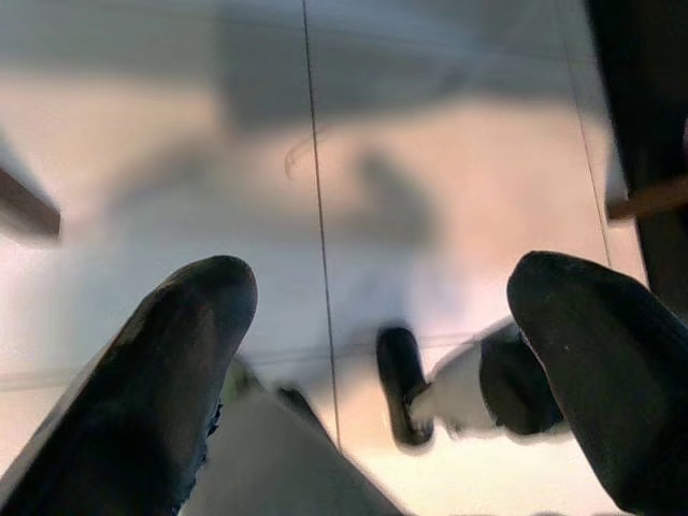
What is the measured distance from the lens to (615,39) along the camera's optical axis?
925mm

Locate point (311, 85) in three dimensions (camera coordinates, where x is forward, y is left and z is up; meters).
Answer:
(0.751, 0.063, 0.291)

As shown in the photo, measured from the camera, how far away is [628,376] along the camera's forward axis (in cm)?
6.7

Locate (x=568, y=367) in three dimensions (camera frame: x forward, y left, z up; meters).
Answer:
(0.082, -0.041, -0.021)

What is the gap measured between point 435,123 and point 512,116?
0.16 meters

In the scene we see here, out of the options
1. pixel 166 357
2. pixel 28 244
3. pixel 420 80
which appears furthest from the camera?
pixel 420 80

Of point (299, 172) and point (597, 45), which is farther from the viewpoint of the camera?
point (597, 45)

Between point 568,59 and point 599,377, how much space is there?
3.397ft

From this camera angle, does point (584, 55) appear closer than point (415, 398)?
No

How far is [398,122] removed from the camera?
2.606 ft

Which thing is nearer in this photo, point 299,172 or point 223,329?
point 223,329

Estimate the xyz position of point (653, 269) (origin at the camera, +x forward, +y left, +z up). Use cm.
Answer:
(86.6, -60.5, -2.8)

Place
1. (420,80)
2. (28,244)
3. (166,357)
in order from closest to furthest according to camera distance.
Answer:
(166,357)
(28,244)
(420,80)

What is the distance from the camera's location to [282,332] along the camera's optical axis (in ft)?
2.09

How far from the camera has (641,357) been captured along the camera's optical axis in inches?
2.54

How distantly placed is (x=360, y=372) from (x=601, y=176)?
614 millimetres

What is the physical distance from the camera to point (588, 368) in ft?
0.25

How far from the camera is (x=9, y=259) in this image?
557 mm

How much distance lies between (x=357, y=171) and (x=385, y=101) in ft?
0.55

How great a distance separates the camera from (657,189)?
0.81 metres

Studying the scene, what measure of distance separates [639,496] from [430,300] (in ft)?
2.12

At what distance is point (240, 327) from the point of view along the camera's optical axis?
9.2cm
